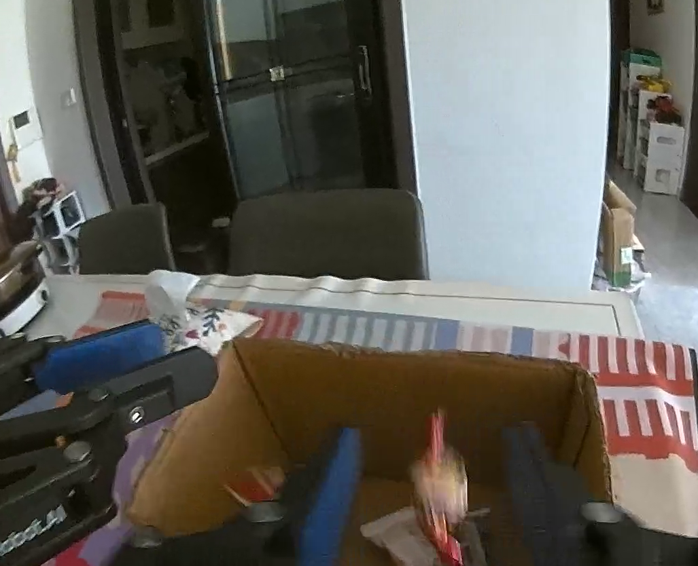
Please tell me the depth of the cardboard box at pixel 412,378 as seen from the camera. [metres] around 0.245 metres
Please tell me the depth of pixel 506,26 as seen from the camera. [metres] around 0.979 metres
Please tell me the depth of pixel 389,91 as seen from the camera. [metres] around 1.211 metres
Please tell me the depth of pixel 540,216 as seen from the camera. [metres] around 1.239 metres
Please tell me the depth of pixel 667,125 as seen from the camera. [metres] around 2.367 metres
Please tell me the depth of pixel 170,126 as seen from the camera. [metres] around 2.744 metres
